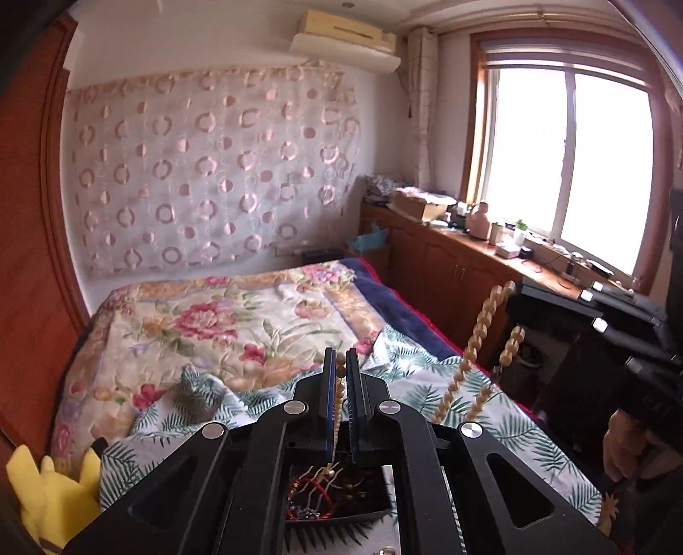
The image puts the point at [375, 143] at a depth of 1.97 meters.
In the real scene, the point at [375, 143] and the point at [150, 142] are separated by 1.77 meters, point to point.
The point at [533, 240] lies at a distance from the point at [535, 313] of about 1.62 meters.
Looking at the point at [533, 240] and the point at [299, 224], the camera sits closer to the point at [533, 240].
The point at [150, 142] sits 1.21 meters from the camera.
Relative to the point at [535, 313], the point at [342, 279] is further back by 1.27 meters.
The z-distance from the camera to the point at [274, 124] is 1.57 meters.
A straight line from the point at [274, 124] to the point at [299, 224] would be 0.83 meters long.
